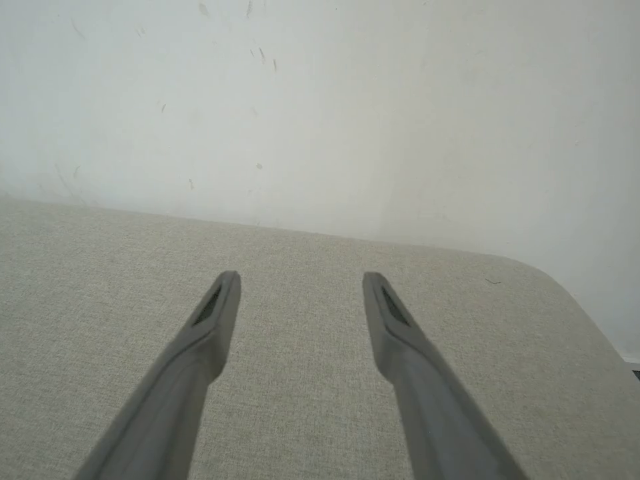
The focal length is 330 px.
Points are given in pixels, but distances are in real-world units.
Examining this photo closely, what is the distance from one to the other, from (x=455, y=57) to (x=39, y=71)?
62.4 cm

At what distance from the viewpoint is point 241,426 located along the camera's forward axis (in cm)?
21.4

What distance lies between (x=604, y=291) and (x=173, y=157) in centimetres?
80.0

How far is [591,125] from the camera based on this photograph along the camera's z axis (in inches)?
18.01

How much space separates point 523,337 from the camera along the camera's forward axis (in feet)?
1.080

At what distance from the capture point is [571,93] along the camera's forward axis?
0.438 meters

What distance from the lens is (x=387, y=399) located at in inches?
9.69

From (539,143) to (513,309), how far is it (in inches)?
10.30

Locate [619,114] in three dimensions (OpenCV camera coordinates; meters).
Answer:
(0.402, -0.169, 0.446)

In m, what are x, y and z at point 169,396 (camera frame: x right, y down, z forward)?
(-0.031, 0.032, 0.065)

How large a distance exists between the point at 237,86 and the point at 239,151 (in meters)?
0.098

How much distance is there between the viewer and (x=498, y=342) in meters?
0.316

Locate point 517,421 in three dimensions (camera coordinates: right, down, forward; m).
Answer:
(0.146, 0.135, 0.248)

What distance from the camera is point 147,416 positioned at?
60 mm

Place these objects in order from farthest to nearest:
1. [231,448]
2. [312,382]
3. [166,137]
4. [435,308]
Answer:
[166,137] → [435,308] → [312,382] → [231,448]

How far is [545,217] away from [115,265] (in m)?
0.614

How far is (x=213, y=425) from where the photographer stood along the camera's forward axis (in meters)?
0.212

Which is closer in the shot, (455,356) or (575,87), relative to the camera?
(455,356)

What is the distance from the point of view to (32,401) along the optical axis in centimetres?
20.6

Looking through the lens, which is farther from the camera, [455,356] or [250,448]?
[455,356]

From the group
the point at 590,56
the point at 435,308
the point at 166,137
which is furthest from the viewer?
the point at 166,137

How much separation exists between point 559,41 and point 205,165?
0.524 meters

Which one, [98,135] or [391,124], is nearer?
[391,124]
